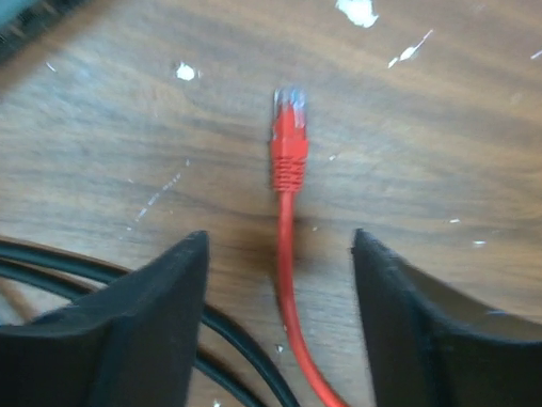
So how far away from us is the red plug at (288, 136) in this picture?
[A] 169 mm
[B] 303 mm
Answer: A
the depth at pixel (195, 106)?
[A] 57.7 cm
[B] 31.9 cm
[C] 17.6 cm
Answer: C
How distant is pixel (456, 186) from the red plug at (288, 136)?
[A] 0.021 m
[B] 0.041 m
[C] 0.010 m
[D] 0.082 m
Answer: D
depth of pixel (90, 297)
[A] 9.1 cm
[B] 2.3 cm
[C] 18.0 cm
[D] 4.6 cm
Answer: A
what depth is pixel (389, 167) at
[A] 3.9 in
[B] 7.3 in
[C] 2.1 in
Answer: B
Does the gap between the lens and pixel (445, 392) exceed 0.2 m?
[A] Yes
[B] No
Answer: B
